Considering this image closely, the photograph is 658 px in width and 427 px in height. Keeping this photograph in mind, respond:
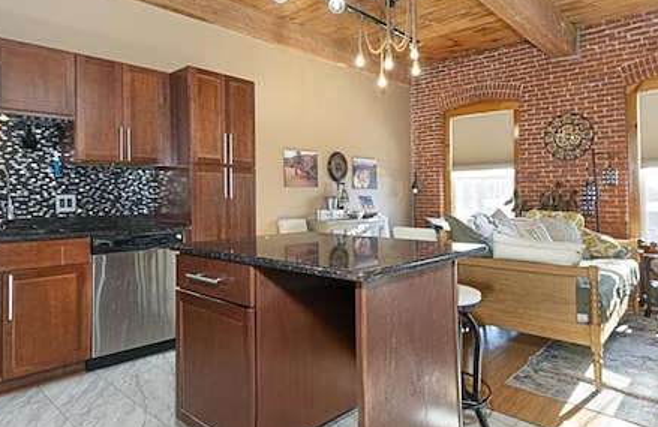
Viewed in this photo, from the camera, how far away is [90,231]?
2998mm

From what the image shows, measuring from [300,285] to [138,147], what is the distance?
2.19m

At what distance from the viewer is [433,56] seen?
5.81 metres

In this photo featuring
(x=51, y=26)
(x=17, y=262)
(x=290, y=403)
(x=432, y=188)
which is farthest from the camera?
(x=432, y=188)

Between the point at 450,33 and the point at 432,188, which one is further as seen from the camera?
the point at 432,188

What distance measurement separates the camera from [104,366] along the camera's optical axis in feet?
10.2

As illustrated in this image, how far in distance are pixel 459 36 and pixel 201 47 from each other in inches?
119

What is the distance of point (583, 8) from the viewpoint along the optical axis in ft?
13.8

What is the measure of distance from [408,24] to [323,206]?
229cm

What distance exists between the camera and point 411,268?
144 cm

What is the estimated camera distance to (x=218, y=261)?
189 cm

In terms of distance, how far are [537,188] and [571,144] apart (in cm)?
65

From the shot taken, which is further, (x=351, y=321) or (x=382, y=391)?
(x=351, y=321)

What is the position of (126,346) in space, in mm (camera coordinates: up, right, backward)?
(-948, -1424, -3168)

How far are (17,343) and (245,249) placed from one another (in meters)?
1.85

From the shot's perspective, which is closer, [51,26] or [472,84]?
[51,26]

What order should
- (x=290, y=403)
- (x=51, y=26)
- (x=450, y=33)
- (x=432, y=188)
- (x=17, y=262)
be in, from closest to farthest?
(x=290, y=403), (x=17, y=262), (x=51, y=26), (x=450, y=33), (x=432, y=188)

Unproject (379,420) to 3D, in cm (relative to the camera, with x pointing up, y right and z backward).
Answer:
(-67, 17, -139)

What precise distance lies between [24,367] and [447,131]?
5346 mm

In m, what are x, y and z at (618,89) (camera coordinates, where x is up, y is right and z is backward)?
(1.39, 3.24, -4.48)

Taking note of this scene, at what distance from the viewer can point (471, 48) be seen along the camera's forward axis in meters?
5.48

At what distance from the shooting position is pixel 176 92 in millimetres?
3625

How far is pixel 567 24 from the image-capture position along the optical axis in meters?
4.48
